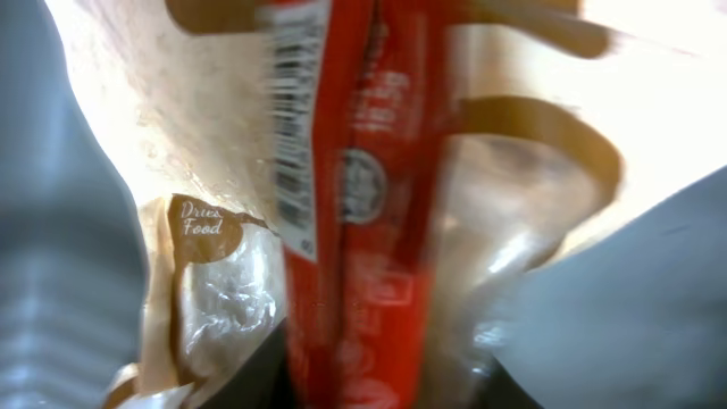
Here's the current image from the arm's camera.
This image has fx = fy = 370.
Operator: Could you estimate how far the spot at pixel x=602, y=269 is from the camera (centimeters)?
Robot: 11.2cm
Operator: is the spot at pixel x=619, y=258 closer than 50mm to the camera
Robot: No
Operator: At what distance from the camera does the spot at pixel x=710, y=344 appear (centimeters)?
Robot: 11.3cm
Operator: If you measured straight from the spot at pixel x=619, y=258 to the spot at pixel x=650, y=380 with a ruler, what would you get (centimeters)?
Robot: 4.5cm
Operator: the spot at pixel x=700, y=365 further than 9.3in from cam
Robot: No
